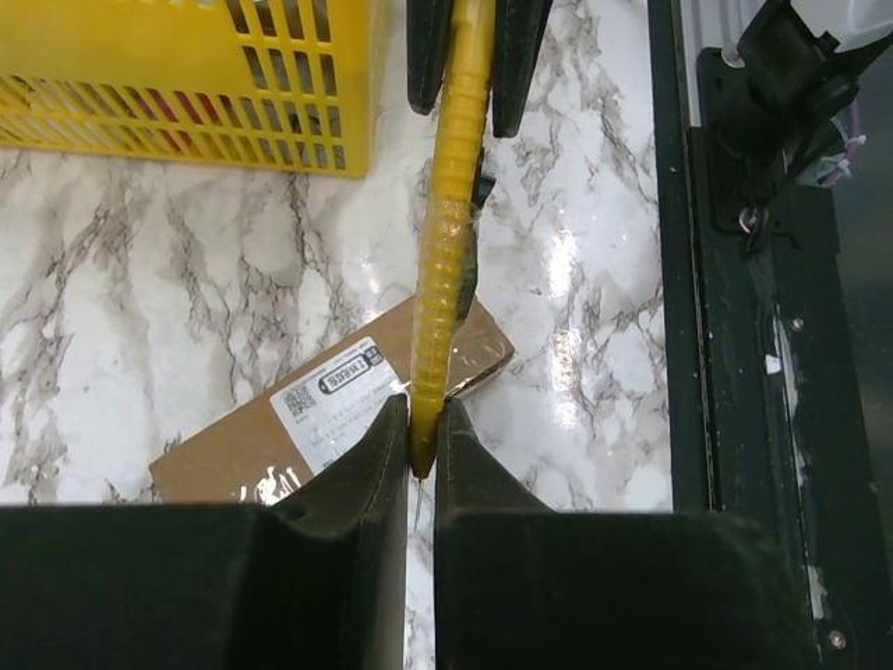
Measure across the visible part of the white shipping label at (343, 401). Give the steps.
True size ≈ 7.5 cm
Endpoints: (291, 437), (392, 369)
Size in the image = √((392 − 291)² + (437 − 369)²) = 122 px
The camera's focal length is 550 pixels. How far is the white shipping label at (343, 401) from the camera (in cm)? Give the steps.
Distance from the camera = focal length × true size / size in the image = 550 × 7.5 / 122 = 33.8 cm
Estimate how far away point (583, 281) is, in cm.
46.4
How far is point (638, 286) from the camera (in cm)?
46.6
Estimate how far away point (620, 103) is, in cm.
51.9
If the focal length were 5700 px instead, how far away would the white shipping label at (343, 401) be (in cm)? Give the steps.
Distance from the camera = focal length × true size / size in the image = 5700 × 7.5 / 122 = 350.4 cm
